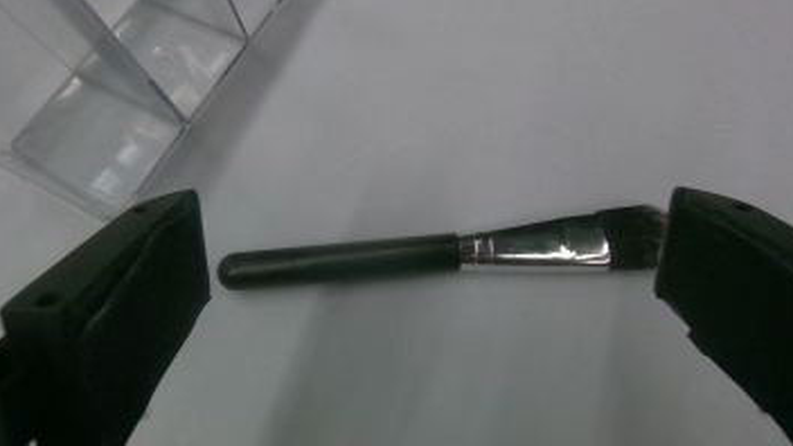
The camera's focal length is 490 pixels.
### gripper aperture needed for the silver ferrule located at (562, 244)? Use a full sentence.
From the image, the width of the silver ferrule located at (562, 244) is estimated at 0.5in.

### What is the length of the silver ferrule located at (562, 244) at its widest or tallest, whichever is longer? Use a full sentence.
The overall length of the silver ferrule located at (562, 244) works out to 1.8in.

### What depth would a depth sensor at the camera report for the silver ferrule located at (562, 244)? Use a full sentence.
The scene depth at the silver ferrule located at (562, 244) is 5.9in.

